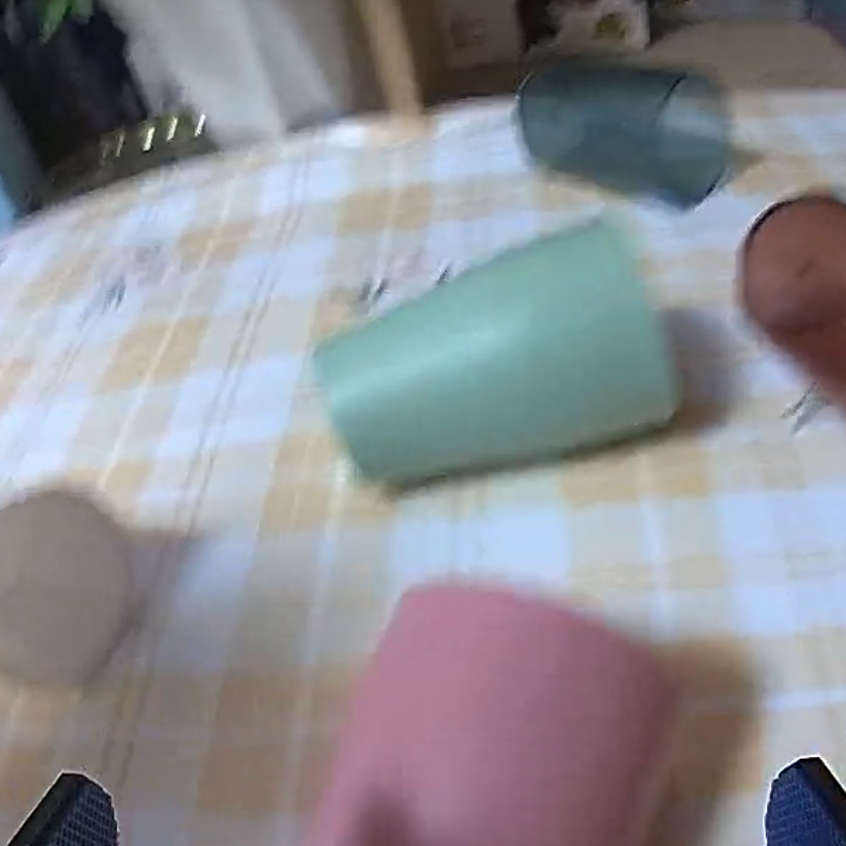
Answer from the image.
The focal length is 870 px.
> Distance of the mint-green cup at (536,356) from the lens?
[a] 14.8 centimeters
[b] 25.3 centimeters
b
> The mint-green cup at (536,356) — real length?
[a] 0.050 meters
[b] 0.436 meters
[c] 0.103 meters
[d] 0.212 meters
c
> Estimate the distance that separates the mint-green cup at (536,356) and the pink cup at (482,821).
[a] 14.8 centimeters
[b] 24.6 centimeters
a
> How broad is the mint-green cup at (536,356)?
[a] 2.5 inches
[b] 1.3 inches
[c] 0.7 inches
a
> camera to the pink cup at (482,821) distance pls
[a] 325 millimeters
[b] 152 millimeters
b
